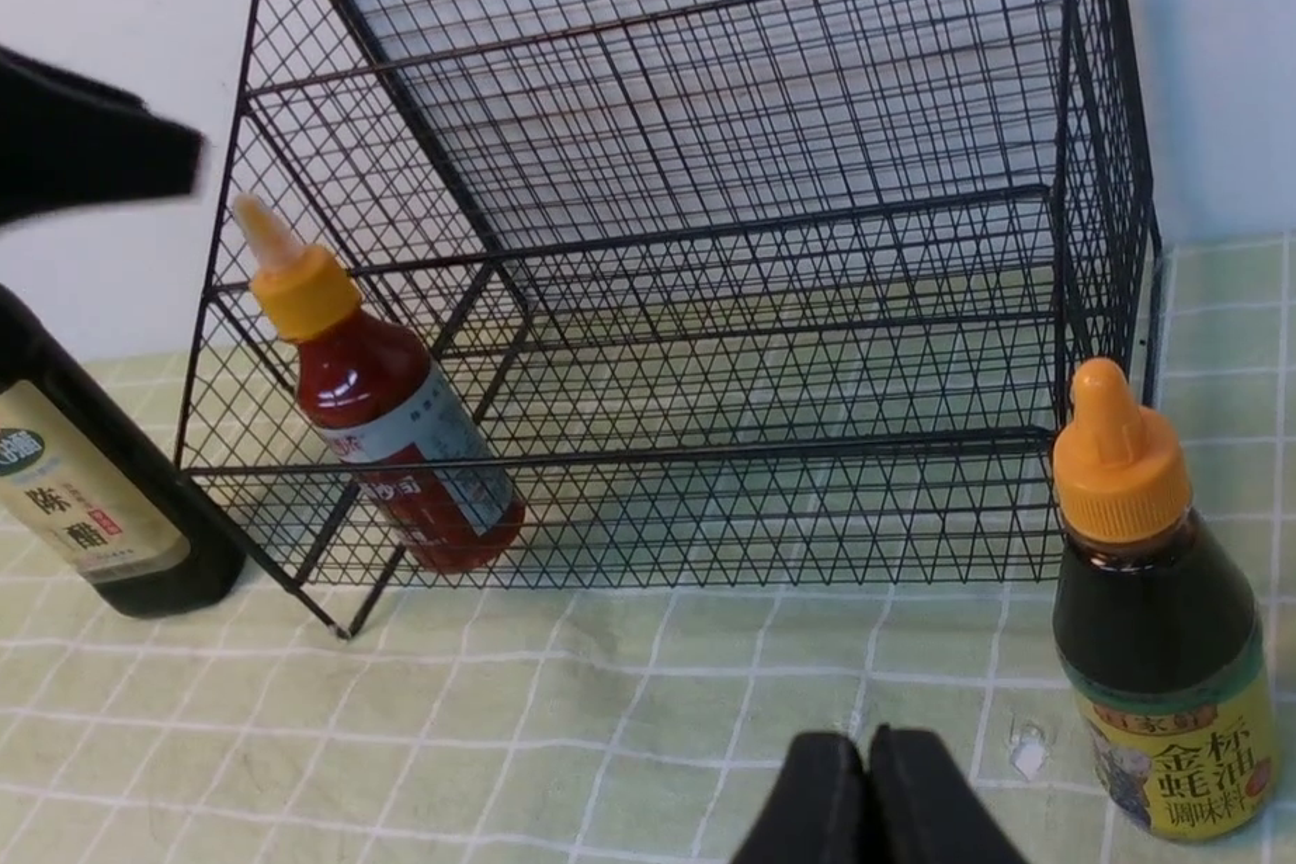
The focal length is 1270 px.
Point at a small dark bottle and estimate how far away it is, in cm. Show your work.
Location: (1154, 616)
Edge pixels: (1054, 632), (1239, 570)
Apparent span = sqrt((1239 - 1054)^2 + (632 - 570)^2) = 195 px
Physical span ≈ 5.0 cm
Depth = focal length * physical span / apparent span = 1270 * 5.0 / 195 = 32.6 cm
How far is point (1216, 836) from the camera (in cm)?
38.2
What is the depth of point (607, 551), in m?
0.558
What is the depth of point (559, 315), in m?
0.700
